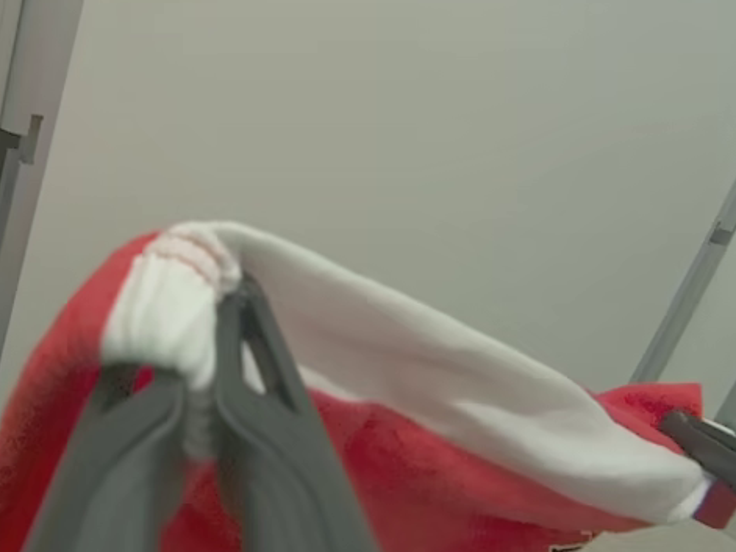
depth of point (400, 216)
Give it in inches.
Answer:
28.8
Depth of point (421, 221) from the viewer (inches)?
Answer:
29.6
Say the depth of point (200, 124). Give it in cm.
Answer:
54.0
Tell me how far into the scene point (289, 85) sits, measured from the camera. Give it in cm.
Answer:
57.9
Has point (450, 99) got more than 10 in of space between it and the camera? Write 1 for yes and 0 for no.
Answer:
1
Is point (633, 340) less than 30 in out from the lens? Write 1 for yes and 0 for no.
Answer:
0
